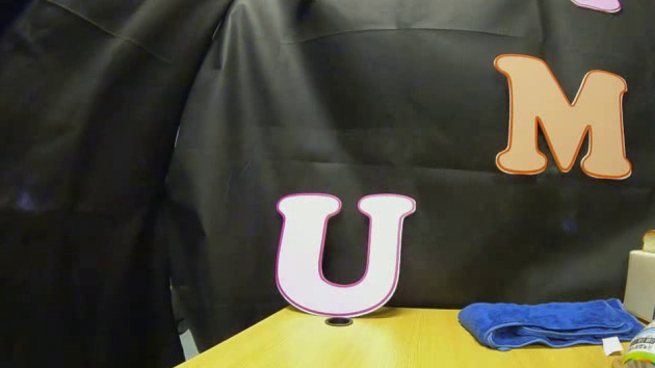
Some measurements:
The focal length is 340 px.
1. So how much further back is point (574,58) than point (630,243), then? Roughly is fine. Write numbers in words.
ten centimetres
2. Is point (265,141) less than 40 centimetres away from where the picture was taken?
no
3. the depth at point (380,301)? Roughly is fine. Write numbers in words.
sixty-four centimetres
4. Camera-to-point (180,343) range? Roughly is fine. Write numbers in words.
seventy centimetres
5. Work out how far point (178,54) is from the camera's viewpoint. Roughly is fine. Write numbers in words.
seventy centimetres
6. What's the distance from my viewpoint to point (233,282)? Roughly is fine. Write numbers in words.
seventy-four centimetres
